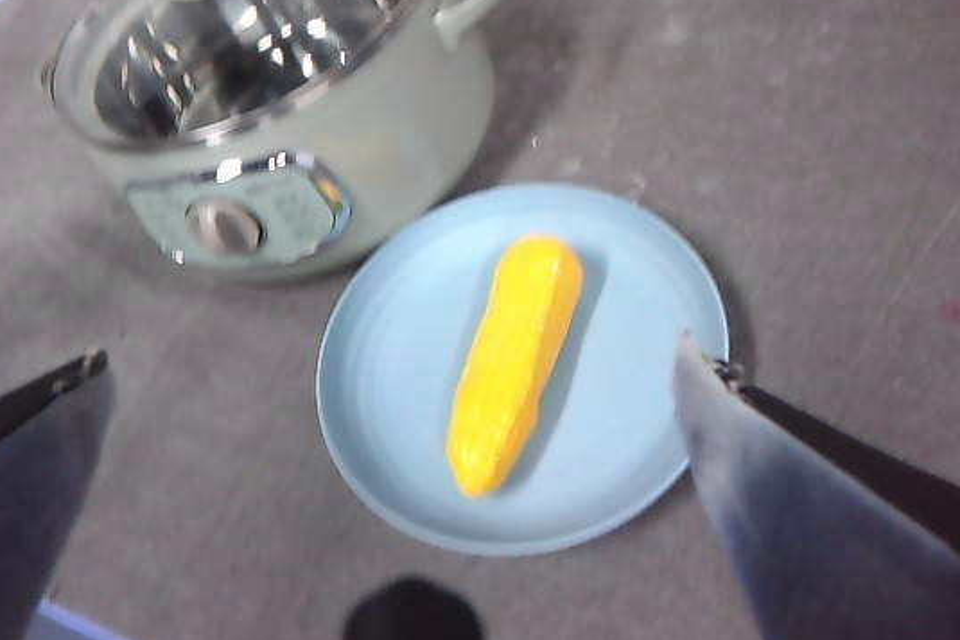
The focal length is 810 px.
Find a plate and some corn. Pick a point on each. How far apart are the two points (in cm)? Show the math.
Plate: at (619, 293), depth ≈ 41.4 cm
Corn: at (515, 363), depth ≈ 36.9 cm
Offset in the image plane ≈ 6.6 cm
Depth offset = 41.4 − 36.9 = 4.5 cm
Total distance = √(offset in the image plane² + depth offset²) = √(6.6² + 4.5²) = 8.0 cm
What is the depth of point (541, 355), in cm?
37.5
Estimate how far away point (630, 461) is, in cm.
35.7
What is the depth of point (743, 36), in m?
0.501
